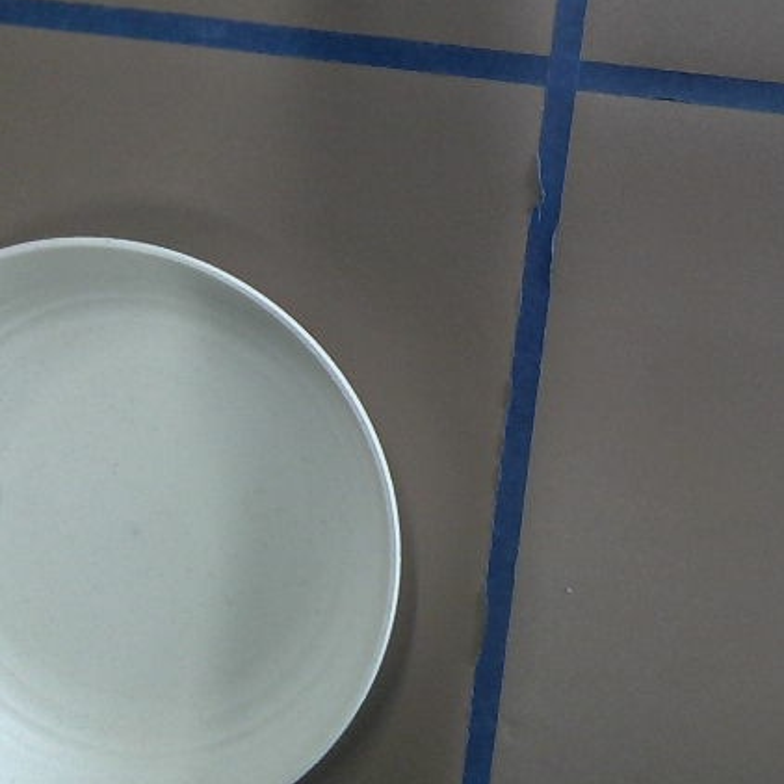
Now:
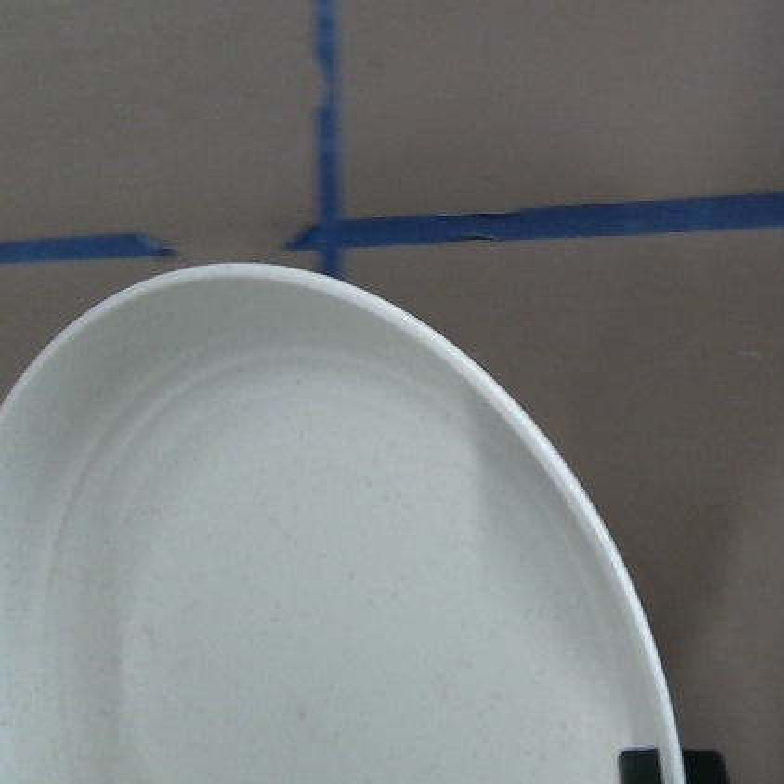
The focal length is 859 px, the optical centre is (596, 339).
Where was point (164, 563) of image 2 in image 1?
out of view
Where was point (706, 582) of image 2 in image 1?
out of view
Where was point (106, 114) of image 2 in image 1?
out of view
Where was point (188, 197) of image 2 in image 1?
out of view
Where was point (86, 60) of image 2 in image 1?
out of view
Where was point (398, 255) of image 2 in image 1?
out of view
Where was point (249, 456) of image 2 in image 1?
out of view
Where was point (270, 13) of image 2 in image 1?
out of view
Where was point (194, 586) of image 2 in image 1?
out of view
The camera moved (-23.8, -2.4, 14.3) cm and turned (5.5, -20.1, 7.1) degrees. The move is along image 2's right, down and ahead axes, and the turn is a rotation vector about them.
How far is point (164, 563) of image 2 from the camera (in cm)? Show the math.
Same point in image 1: out of view, so can't triangulate
Estimated depth ≈ 22.0 cm
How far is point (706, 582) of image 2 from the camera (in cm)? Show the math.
Same point in image 1: out of view, so can't triangulate
Estimated depth ≈ 26.0 cm
